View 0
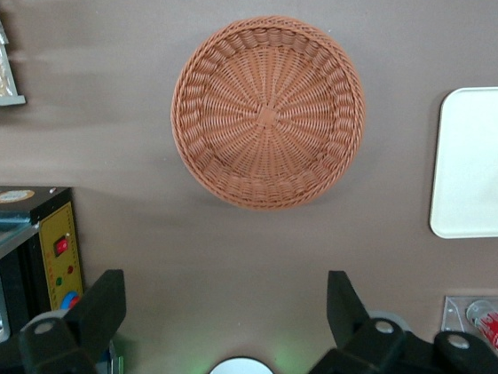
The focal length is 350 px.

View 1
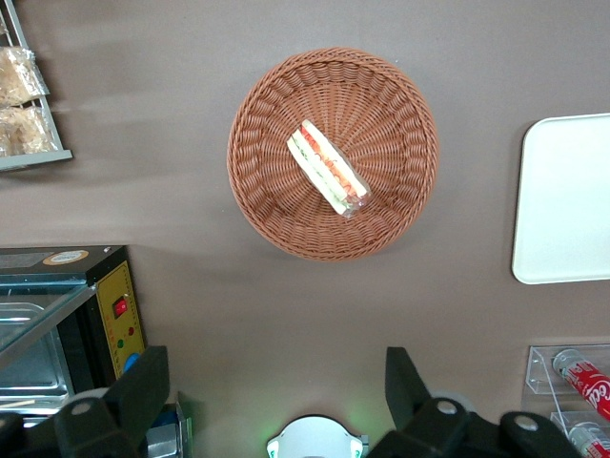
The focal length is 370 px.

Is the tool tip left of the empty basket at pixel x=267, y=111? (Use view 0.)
yep
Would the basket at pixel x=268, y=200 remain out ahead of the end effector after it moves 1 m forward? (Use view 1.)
nope
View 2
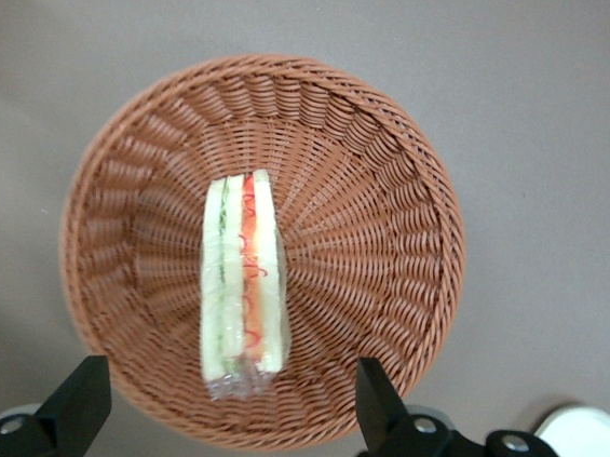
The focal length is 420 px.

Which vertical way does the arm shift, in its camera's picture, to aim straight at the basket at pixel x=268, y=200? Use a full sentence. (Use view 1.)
In the wrist camera frame, the gripper points at the basket at pixel x=268, y=200 by going up.
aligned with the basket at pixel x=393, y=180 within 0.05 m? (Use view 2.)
nope
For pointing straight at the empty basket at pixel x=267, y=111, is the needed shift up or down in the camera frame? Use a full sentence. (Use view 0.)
To point straight at the empty basket at pixel x=267, y=111, the robot's hand shifts in its camera picture up.
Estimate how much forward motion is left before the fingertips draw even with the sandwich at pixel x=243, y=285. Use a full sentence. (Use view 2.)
Moving straight along its axis, the tool tip reaches the level of the sandwich at pixel x=243, y=285 after 0.095 m.
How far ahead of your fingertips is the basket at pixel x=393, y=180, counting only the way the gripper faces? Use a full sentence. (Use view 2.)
The gripper's remaining advance to be level with the basket at pixel x=393, y=180 is 0.166 m.
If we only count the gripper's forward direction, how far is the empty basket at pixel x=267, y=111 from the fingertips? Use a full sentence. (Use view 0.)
Ignoring sideways offset, the empty basket at pixel x=267, y=111 is ahead of the fingertips along the tool axis by 0.414 m.
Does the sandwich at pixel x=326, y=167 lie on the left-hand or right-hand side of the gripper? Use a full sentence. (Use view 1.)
The side of the gripper that the sandwich at pixel x=326, y=167 is on is the right.
